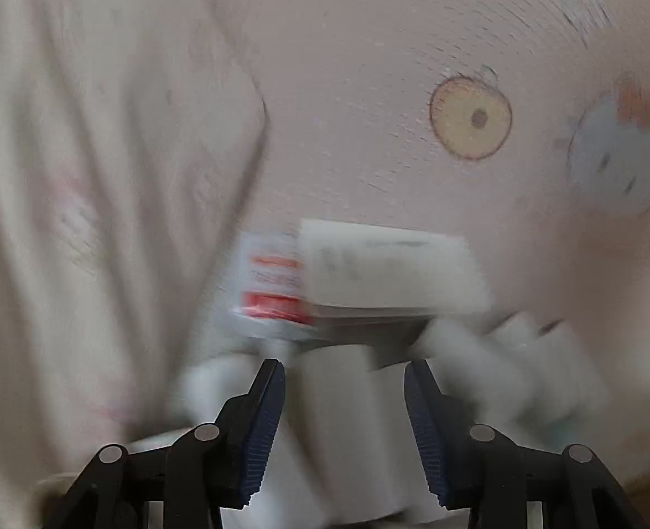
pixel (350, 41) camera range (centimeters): 20.6
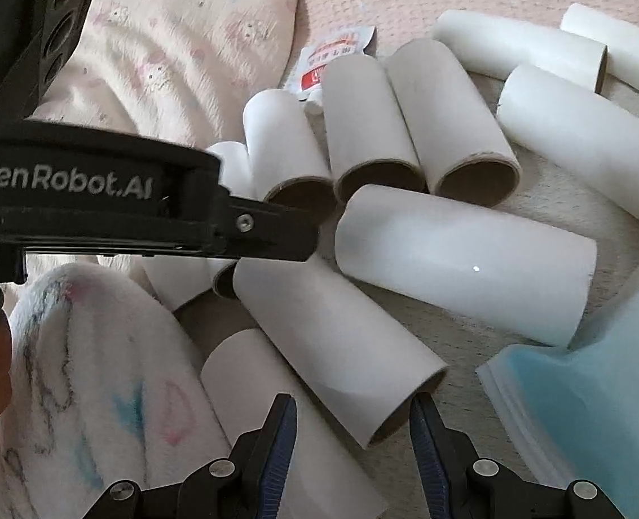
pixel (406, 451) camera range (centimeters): 12.2
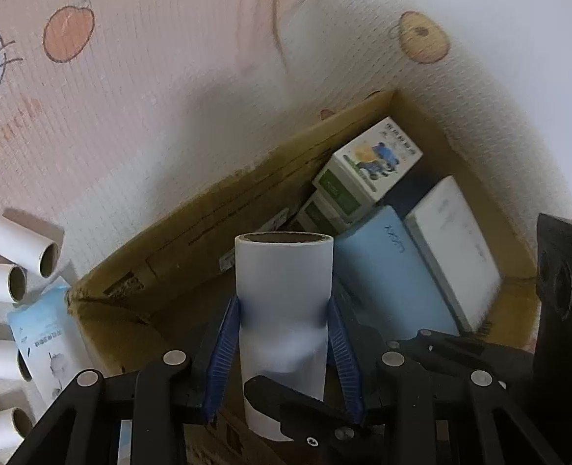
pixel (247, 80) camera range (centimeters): 37.9
